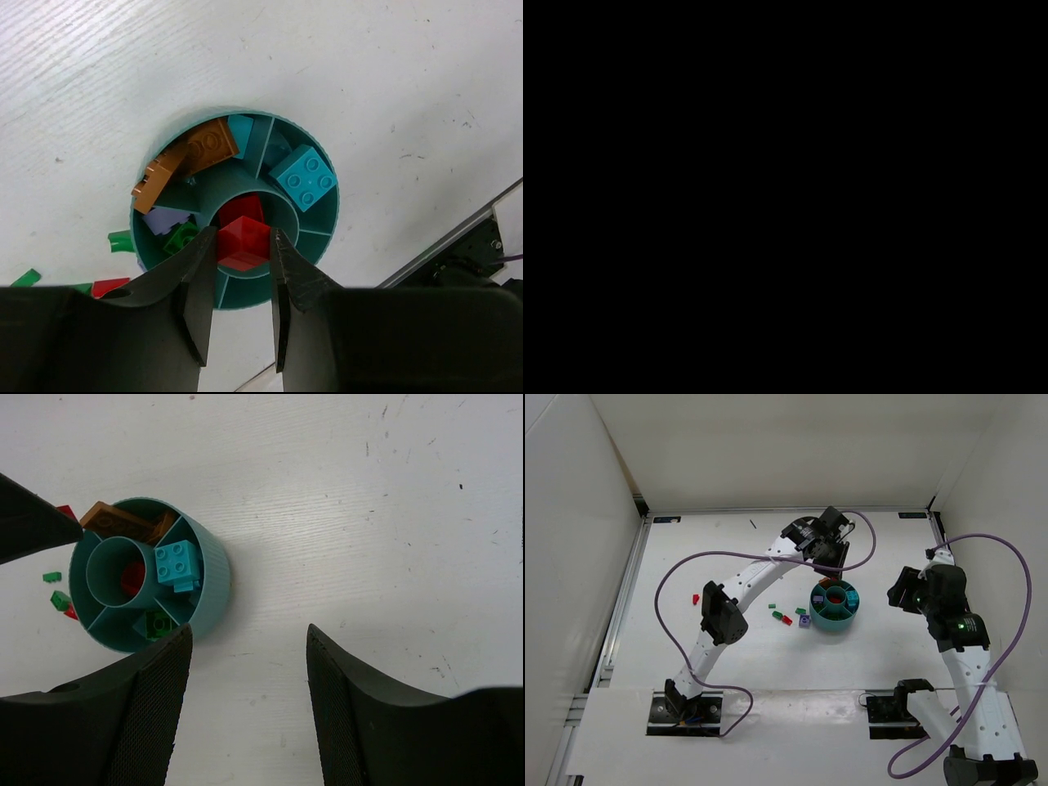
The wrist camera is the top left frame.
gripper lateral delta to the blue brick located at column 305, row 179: Right by 1.5in
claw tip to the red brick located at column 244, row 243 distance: 0.4in
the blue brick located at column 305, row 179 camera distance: 8.3in
